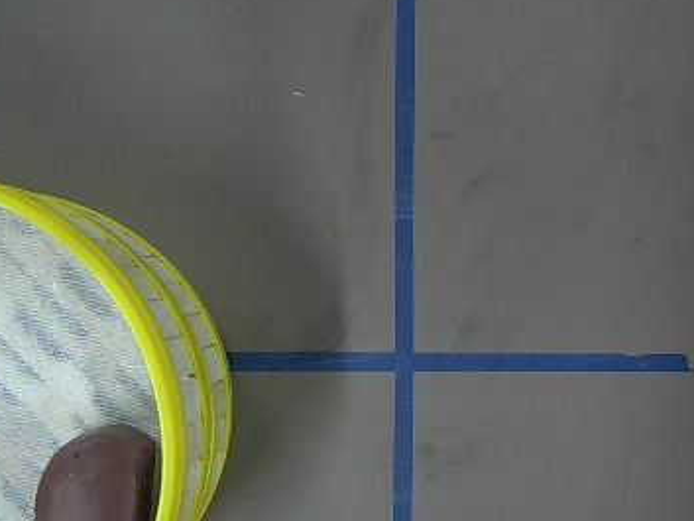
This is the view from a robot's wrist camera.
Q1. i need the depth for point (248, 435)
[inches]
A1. Its depth is about 19.0 in.

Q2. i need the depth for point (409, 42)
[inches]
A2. Its depth is about 19.1 in.

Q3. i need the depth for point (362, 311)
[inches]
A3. Its depth is about 19.0 in.

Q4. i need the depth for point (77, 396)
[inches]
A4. Its depth is about 15.9 in.

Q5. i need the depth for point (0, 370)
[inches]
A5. Its depth is about 15.9 in.

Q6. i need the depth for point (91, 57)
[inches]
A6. Its depth is about 19.4 in.

